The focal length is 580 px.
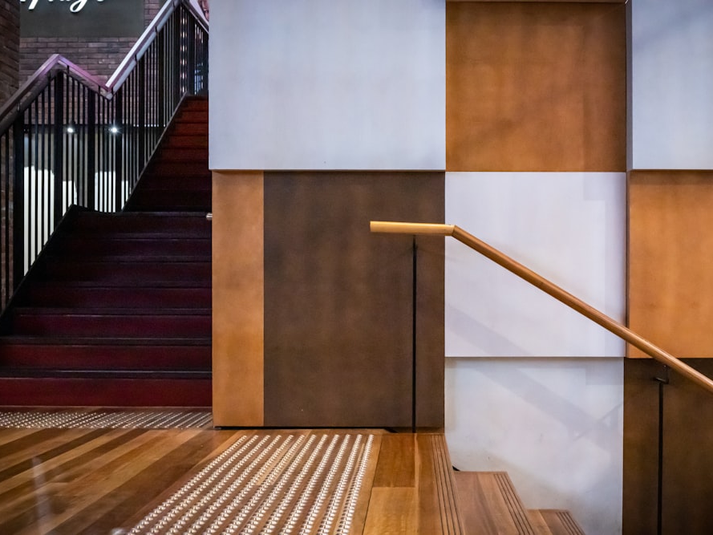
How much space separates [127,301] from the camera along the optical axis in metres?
3.51

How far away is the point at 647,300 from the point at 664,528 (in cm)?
102

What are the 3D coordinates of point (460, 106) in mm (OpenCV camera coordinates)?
(442, -683, 2439)

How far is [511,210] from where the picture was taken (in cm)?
241

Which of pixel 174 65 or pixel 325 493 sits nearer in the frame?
pixel 325 493

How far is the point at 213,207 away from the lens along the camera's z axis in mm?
2467

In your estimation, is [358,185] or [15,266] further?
[15,266]

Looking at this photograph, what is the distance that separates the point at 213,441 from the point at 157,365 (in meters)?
0.97

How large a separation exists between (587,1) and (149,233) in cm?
303

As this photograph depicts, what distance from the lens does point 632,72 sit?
7.65 ft

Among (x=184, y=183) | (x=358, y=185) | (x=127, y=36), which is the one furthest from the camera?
(x=127, y=36)

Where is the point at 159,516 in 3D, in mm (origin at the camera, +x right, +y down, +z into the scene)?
(-524, 662, 1549)

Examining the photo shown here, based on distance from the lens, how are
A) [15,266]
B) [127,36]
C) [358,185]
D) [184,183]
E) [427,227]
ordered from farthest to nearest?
1. [127,36]
2. [184,183]
3. [15,266]
4. [358,185]
5. [427,227]

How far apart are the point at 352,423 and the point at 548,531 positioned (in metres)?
0.85

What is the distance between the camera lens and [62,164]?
3.97 meters

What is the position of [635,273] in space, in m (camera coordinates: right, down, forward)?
(1.16, 0.02, 2.37)

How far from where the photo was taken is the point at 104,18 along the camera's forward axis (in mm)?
8052

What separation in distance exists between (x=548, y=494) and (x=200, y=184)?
358 cm

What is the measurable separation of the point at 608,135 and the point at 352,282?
1.24 metres

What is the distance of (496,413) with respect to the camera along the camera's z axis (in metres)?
2.48

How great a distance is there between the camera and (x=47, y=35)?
807 centimetres

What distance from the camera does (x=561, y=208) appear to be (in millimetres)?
2407

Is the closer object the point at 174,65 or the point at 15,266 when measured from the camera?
the point at 15,266
